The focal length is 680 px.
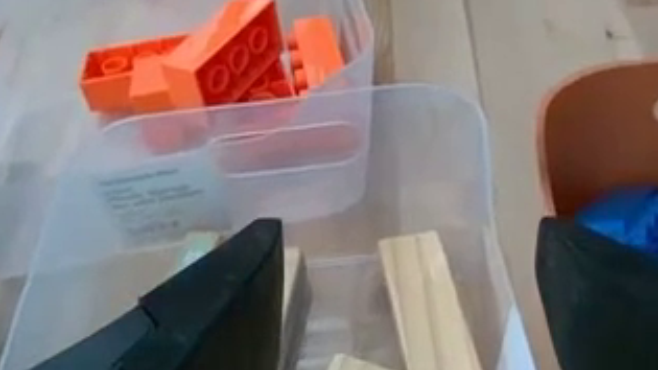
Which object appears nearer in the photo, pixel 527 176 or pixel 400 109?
pixel 400 109

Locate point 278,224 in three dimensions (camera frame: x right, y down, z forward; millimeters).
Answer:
(-8, 6, 105)

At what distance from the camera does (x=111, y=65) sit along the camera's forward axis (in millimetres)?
353

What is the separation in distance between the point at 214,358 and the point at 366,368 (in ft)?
0.527

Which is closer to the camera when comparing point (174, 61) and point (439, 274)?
point (439, 274)

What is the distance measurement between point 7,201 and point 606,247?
240 mm

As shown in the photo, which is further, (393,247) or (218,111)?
(393,247)

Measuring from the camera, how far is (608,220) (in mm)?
236

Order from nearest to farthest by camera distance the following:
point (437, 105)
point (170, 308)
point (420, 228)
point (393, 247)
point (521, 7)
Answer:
point (170, 308) → point (437, 105) → point (393, 247) → point (420, 228) → point (521, 7)

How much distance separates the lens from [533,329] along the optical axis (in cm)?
25.2

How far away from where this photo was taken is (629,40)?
36.0cm

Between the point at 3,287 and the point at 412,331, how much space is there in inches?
7.04

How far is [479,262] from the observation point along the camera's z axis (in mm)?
266

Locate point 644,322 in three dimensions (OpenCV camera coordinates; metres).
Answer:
(0.035, 0.015, 0.075)

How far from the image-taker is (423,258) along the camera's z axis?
255 mm

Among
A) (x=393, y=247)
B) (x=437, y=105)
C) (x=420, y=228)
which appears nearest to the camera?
(x=437, y=105)

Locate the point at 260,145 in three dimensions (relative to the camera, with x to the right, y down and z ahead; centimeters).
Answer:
(-2.5, -1.5, 24.8)

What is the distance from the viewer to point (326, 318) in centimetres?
26.5

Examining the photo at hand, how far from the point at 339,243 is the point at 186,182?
2.77 inches

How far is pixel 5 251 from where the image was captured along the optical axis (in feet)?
0.953

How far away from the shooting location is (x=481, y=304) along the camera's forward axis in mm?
244

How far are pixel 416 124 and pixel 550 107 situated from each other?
47 millimetres

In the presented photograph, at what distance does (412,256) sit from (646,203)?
0.086 metres
